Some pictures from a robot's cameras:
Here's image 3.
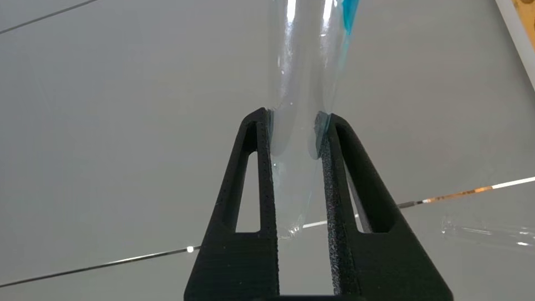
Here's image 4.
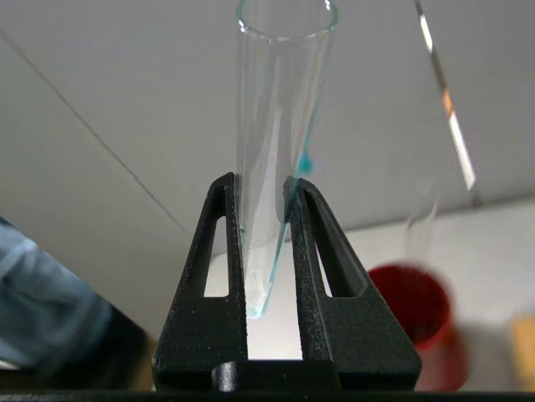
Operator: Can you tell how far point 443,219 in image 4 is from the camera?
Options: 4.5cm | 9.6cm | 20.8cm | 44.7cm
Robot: 44.7cm
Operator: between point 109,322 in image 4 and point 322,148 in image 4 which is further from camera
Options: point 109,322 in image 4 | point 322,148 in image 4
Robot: point 109,322 in image 4
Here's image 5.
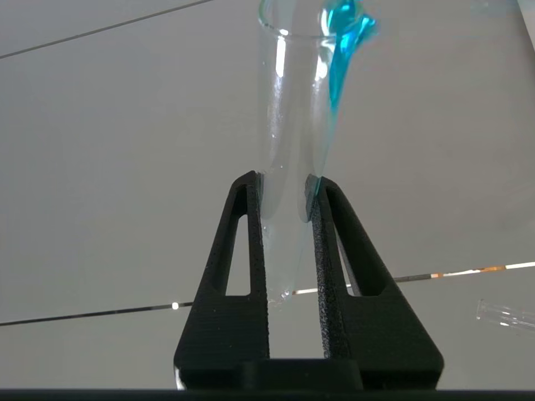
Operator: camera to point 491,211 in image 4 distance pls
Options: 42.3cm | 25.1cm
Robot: 42.3cm
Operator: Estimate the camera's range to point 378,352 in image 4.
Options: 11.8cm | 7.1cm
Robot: 7.1cm
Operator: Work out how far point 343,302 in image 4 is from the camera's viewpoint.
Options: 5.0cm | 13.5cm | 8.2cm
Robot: 8.2cm
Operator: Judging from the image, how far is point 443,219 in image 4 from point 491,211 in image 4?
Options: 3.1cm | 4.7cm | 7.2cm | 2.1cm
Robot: 4.7cm
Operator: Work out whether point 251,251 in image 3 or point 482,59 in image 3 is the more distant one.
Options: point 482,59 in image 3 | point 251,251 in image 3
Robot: point 482,59 in image 3
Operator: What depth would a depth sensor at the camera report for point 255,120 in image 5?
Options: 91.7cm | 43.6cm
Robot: 43.6cm
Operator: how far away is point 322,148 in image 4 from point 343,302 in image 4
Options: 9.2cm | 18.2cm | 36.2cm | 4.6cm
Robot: 36.2cm
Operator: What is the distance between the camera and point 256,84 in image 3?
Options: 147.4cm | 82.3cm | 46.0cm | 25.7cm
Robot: 46.0cm
